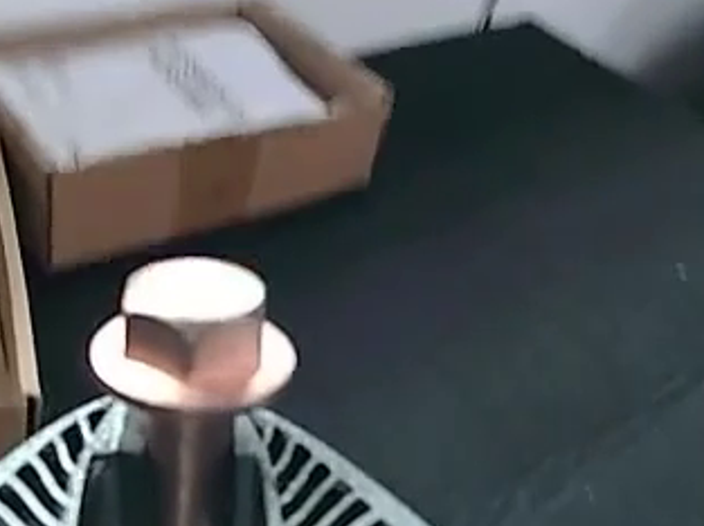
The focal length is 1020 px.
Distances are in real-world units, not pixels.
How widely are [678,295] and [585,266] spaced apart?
0.170ft

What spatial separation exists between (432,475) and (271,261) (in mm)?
131

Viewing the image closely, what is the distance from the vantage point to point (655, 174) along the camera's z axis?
66.7cm

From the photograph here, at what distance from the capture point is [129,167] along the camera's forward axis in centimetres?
46.3

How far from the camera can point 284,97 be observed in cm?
57.9

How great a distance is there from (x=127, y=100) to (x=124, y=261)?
93 mm

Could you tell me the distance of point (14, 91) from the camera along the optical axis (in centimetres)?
50.1

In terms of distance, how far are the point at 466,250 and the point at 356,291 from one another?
8.0 centimetres

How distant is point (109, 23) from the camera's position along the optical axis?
0.57 meters

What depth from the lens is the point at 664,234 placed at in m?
0.61

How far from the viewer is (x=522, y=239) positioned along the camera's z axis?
56.0 cm

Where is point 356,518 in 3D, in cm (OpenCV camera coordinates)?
(0.0, 2.4, 9.8)

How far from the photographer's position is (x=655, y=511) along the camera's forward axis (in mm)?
428

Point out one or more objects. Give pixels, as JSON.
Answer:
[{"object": "copper bolt", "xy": [185, 504]}]

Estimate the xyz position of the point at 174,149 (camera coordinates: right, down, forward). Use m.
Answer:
(-0.083, -0.053, 0.473)
